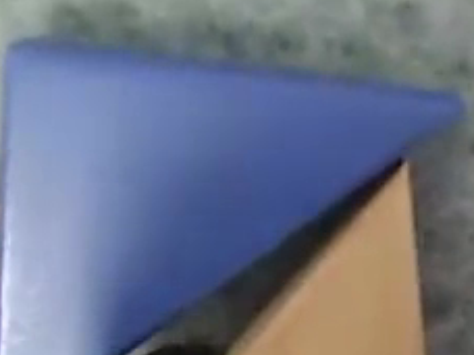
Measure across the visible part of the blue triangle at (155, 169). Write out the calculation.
Actual size ≈ 3.2 cm
Edges: (66, 42), (231, 276)
Apparent size = √((231 − 66)² + (276 − 42)²) = 286 px
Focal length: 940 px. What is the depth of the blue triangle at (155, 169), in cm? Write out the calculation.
Depth = focal length × actual size ÷ apparent size = 940 × 3.2 ÷ 286 = 10.5 cm
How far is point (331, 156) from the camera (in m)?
0.105
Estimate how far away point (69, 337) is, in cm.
11.1
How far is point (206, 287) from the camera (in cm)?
10.9
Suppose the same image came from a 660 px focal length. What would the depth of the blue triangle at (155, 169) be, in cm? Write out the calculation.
Depth = focal length × actual size ÷ apparent size = 660 × 3.2 ÷ 286 = 7.4 cm
